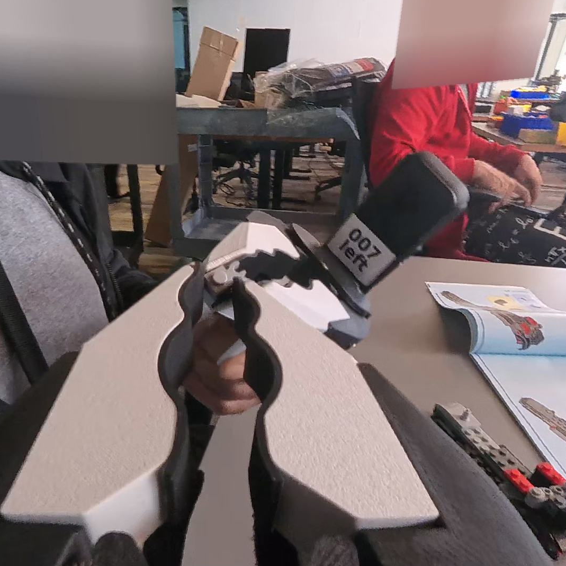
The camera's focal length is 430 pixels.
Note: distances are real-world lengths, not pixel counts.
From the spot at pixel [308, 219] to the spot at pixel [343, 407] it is 251.6 centimetres.
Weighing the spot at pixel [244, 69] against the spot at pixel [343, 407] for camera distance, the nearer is the spot at pixel [343, 407].
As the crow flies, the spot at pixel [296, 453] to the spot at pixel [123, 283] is 38.6 centimetres.
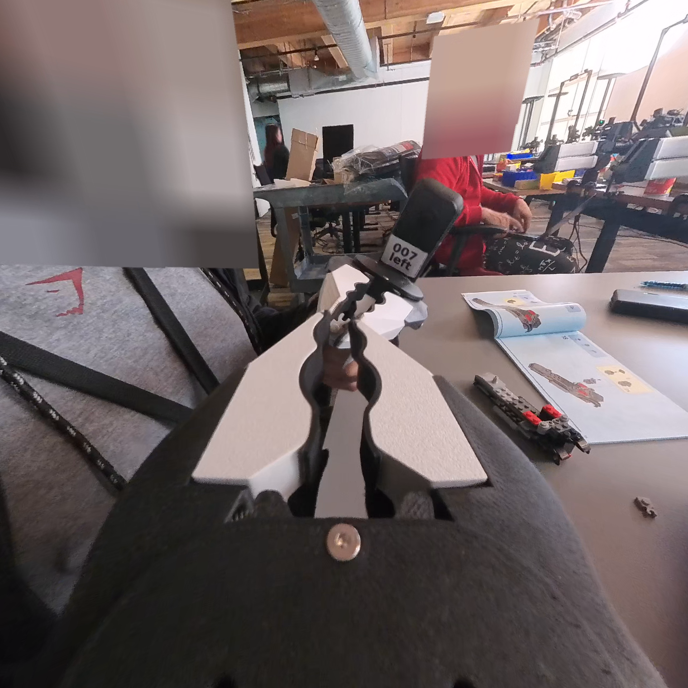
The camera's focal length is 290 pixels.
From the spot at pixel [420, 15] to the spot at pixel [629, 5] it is 316.7 centimetres.
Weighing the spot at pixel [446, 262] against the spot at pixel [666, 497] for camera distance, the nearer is the spot at pixel [666, 497].
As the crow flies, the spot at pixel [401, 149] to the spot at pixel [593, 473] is 177.9 centimetres.
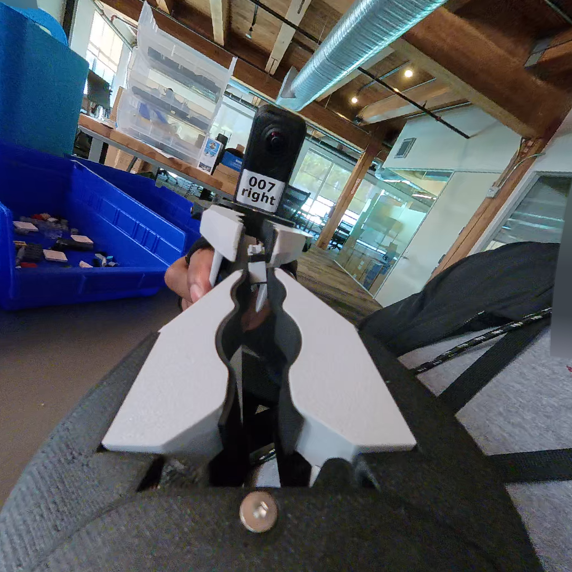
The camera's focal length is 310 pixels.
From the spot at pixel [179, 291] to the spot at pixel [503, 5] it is 464.2 centimetres.
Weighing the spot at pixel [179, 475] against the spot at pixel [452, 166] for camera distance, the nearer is the spot at pixel [179, 475].
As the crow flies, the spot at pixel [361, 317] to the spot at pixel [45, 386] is 419.4 centimetres.
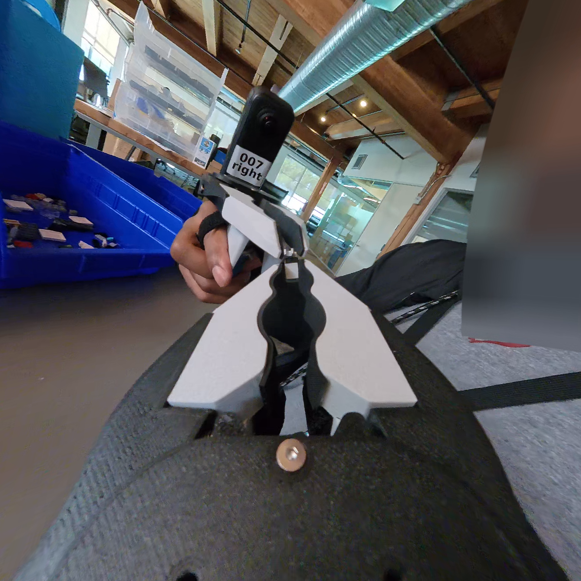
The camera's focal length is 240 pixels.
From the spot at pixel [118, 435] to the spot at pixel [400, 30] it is 280.8 centimetres.
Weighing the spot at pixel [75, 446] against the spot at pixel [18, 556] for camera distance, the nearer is the spot at pixel [18, 556].
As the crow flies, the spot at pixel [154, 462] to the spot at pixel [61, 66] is 75.3 centimetres.
